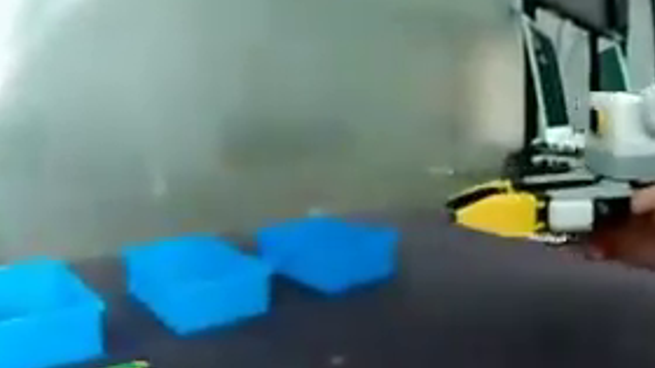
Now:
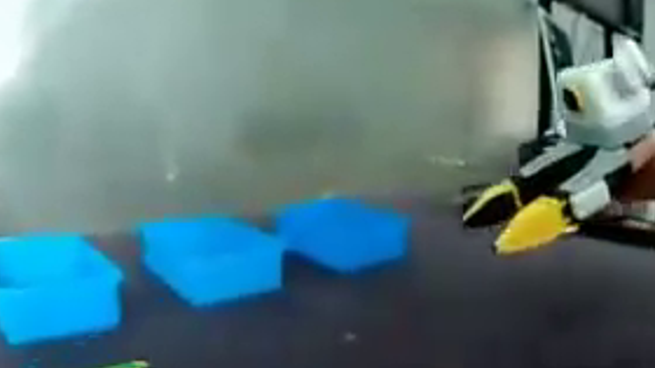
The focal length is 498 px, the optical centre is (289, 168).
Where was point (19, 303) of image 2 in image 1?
[3, 335]
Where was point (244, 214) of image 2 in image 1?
[230, 234]
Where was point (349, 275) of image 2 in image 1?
[338, 296]
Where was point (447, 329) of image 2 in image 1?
[440, 348]
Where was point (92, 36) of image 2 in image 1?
[73, 55]
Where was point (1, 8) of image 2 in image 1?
out of view
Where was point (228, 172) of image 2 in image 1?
[213, 189]
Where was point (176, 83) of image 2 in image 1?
[159, 101]
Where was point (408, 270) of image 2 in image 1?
[398, 287]
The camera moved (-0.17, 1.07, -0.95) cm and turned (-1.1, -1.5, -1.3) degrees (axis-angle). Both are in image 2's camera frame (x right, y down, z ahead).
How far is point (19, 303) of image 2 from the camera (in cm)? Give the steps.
Same point in image 1: (3, 335)
Lens distortion: too large to triangulate
Depth by eye ≈ 35.5 cm
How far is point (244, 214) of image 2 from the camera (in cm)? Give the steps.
Same point in image 1: (230, 234)
Lens distortion: small
With the camera's turn undone = (230, 234) rotated by (1.1, 1.5, 1.3) degrees = (242, 223)
Shift in y = 223 − 214 = 9 px, too small to triangulate
Depth by eye ≈ 89.3 cm
